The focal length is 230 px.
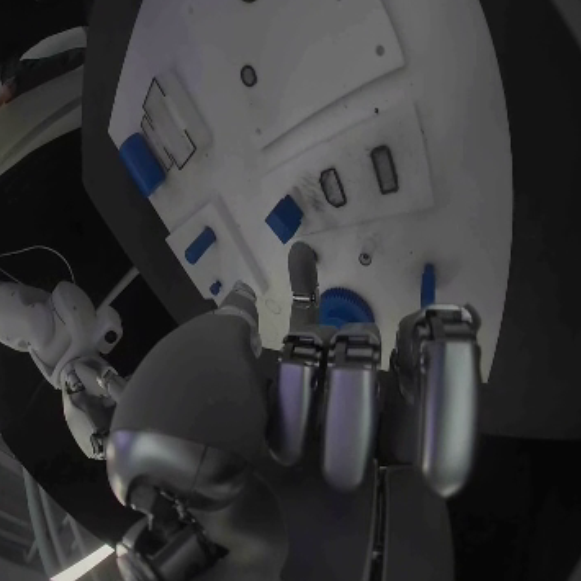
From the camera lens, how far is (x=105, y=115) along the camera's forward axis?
0.232 m

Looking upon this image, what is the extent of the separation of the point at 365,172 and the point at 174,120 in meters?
0.163

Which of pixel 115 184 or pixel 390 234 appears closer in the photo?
pixel 390 234

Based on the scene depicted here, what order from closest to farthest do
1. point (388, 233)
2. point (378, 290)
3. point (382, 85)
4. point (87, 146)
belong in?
point (382, 85)
point (388, 233)
point (378, 290)
point (87, 146)

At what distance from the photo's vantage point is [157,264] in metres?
0.448

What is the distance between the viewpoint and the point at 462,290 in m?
0.145

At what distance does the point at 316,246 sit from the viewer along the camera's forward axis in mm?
201

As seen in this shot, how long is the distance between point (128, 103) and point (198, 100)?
12.9 centimetres

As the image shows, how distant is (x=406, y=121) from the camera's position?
0.334 feet

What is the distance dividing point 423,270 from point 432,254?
15mm

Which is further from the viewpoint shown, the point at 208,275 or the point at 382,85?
the point at 208,275

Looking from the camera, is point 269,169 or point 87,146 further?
point 87,146

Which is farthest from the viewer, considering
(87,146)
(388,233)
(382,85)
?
(87,146)

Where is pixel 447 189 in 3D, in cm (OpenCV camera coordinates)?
(9.8, -5.0, 11.6)

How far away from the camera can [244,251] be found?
0.802 ft

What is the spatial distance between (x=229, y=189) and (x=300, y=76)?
11.9cm

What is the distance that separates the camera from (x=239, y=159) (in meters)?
0.182

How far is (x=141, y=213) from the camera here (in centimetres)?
35.0

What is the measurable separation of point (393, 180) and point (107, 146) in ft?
1.429

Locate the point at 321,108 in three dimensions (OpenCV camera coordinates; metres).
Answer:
(0.021, -0.088, 0.120)

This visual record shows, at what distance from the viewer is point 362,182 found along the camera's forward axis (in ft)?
0.450

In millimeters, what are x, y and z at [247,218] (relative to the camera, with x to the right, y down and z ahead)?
(-43, -59, 222)

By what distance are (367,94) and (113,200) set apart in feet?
1.686
